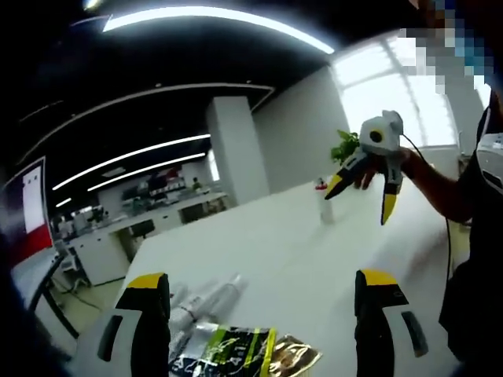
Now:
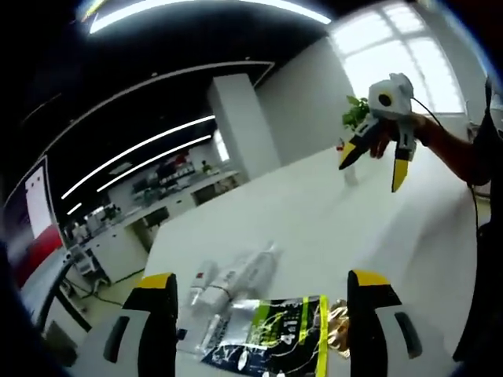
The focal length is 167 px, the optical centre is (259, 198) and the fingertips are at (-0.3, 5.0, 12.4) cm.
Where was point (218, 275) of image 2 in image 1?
[187, 297]
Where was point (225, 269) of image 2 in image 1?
[194, 293]
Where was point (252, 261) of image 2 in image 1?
[216, 291]
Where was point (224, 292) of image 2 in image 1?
[188, 314]
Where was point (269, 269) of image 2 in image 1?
[230, 300]
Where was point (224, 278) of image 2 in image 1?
[191, 301]
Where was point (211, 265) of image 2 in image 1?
[182, 287]
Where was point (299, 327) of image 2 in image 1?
[246, 352]
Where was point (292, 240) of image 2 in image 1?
[261, 273]
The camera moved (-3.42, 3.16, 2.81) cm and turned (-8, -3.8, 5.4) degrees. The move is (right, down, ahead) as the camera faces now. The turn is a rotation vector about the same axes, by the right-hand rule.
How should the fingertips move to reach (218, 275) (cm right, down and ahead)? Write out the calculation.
Same point in image 1: (187, 297)
Lens distortion: too large to triangulate
Depth by eye: about 26.2 cm
Right of the camera: about -7.1 cm
Down from the camera: about 13.5 cm
From the fingertips = (right, down, depth) - fingertips = (-7.1, 13.5, 26.2) - (-0.3, 5.0, 12.4) = (-6.8, 8.5, 13.8) cm
Between the fingers? no
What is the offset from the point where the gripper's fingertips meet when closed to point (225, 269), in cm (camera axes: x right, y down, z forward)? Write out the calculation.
Same point in image 1: (194, 293)
Lens distortion: too large to triangulate
Depth by eye: about 27.9 cm
Right of the camera: about -6.1 cm
Down from the camera: about 12.8 cm
From the fingertips = (right, down, depth) - fingertips = (-6.1, 12.8, 27.9) - (-0.3, 5.0, 12.4) = (-5.8, 7.8, 15.5) cm
Between the fingers? no
